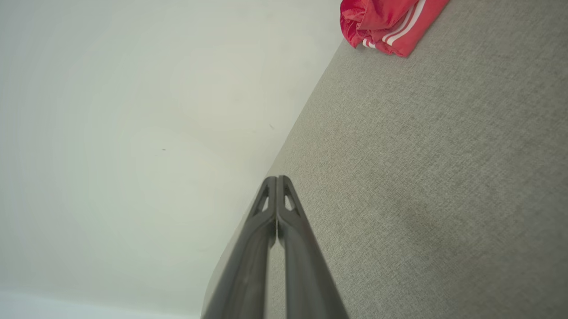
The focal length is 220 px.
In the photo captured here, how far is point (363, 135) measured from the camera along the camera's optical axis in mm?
236

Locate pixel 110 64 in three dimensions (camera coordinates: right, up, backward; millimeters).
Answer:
(-401, 219, -512)

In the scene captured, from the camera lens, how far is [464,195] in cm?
13.0

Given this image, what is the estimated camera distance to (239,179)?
67.3 cm

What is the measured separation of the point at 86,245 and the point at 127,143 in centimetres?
46.3

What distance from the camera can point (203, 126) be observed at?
593 millimetres

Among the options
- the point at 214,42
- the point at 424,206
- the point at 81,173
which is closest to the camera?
the point at 424,206

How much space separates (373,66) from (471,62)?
0.418ft

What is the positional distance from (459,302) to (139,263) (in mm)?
1003

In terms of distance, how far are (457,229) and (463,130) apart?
6.8 centimetres

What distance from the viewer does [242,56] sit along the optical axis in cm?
52.9

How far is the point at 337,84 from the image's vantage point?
0.352 m

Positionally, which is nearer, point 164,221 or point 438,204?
point 438,204

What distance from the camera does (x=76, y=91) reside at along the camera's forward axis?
0.528m

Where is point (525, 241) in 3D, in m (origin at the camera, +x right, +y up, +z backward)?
(0.120, -0.040, -0.099)

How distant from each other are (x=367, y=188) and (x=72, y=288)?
3.783 feet

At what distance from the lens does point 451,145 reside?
149 mm

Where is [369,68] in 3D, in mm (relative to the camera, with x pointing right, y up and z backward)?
(108, 115, -282)

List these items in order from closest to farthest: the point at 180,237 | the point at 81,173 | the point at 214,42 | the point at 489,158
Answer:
the point at 489,158 < the point at 214,42 < the point at 81,173 < the point at 180,237

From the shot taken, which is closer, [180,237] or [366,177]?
[366,177]

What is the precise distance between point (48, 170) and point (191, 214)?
0.401m

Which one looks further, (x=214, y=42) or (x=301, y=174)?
(x=214, y=42)

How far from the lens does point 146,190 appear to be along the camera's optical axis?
2.184ft
